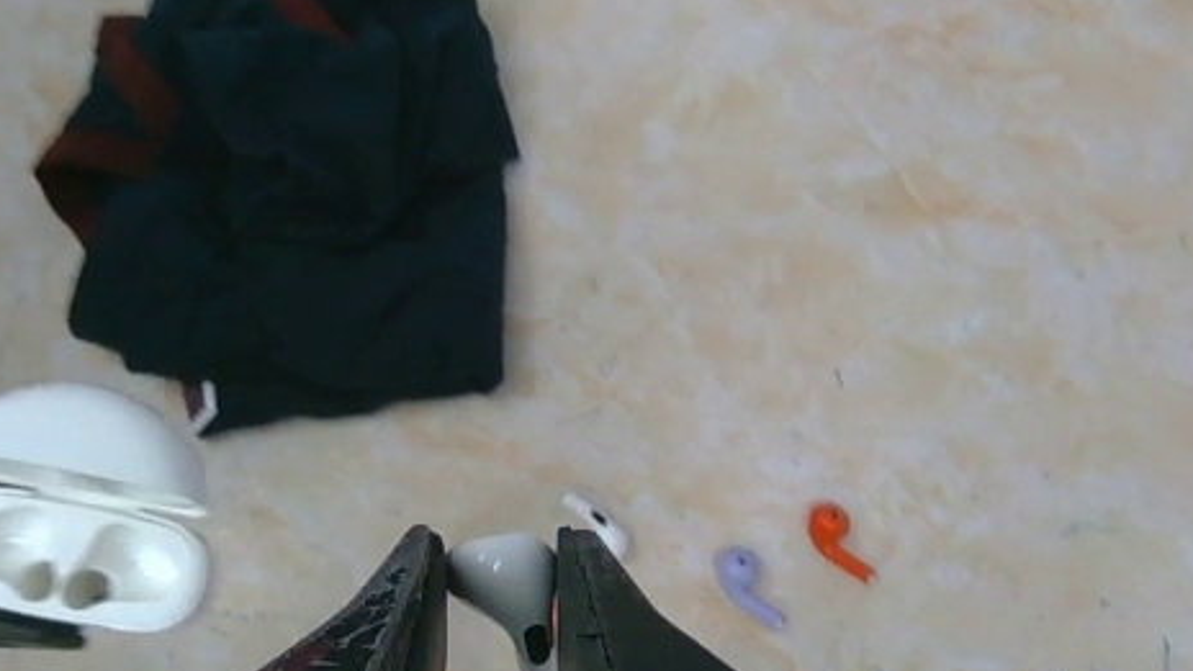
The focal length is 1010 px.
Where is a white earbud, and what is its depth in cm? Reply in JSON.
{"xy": [502, 574], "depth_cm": 14.3}
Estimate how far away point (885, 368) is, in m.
0.397
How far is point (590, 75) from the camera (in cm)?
46.4
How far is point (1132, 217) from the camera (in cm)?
41.5
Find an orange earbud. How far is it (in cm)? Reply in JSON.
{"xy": [829, 523], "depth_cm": 36.6}
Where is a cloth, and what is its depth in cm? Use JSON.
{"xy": [273, 176], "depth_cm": 38.3}
